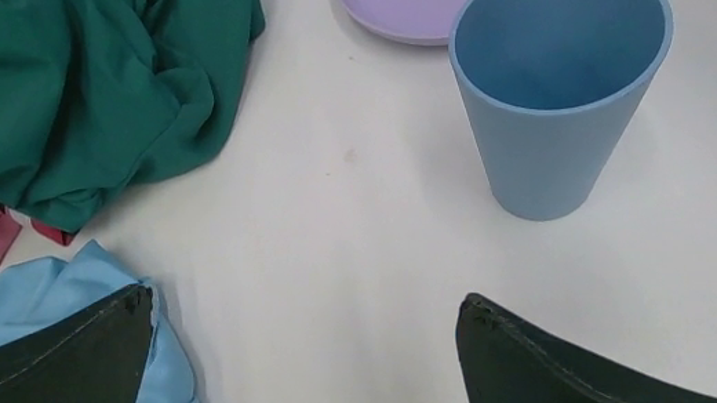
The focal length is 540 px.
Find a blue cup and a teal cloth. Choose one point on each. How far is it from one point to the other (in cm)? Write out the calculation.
Blue cup: at (559, 47), depth: about 28.3 cm
Teal cloth: at (43, 82), depth: about 34.7 cm
Gap across the image: about 30.4 cm
Depth gap = 34.7 - 28.3 = 6.4 cm
Distance = sqrt(gap across the image^2 + depth gap^2) = sqrt(30.4^2 + 6.4^2) = 31.1 cm
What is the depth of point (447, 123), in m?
0.369
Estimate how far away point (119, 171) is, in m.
0.391
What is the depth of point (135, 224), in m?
0.420
